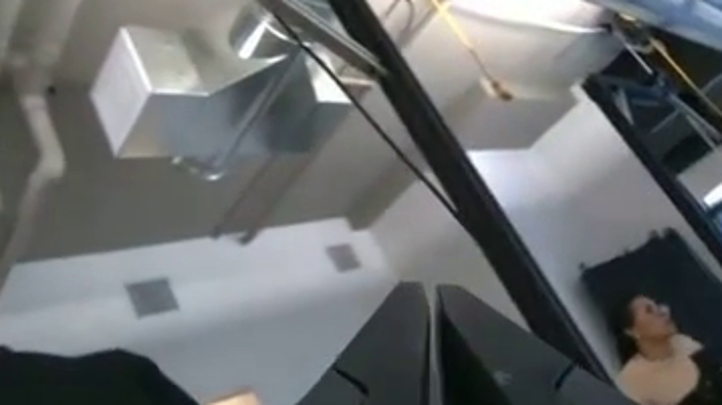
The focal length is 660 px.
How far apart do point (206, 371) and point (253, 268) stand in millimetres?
866

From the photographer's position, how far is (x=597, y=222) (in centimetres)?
443.8

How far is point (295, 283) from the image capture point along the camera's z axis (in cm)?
470.1

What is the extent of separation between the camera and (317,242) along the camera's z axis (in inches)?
198.84

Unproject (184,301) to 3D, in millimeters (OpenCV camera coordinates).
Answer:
(-1102, 618, 4151)

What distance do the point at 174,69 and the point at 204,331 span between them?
2104mm

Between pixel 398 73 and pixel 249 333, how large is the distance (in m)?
3.687

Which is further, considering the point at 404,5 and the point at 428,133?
the point at 404,5

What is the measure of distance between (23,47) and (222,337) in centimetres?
227.6

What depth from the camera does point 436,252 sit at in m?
4.808

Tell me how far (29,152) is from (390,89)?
211.0 cm

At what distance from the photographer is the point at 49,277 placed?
3767 millimetres

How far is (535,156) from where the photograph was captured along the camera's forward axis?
15.958 ft

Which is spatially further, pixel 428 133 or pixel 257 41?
pixel 257 41

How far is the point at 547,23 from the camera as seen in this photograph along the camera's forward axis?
4.001 metres

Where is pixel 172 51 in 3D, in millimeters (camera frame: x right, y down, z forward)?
(-717, -577, 2520)

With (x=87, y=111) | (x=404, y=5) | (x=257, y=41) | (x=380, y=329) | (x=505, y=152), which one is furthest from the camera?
(x=505, y=152)

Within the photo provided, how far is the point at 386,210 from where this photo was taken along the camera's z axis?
5171mm

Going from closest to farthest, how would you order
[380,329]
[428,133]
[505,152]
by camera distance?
[380,329], [428,133], [505,152]

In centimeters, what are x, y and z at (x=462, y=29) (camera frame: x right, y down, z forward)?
(56.8, -96.5, 362.9)

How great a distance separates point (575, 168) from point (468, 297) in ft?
15.653

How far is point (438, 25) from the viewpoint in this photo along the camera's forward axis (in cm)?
350.9

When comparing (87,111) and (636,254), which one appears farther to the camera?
(636,254)
